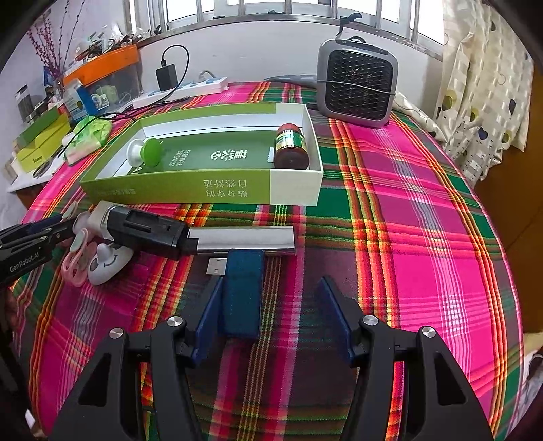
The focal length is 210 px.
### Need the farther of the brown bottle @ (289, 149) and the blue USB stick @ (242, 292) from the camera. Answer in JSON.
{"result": "brown bottle"}

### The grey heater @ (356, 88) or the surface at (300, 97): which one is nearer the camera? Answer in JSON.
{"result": "grey heater @ (356, 88)"}

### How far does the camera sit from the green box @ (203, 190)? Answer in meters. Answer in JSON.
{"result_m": 0.156}

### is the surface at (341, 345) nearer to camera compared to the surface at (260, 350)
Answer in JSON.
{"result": true}

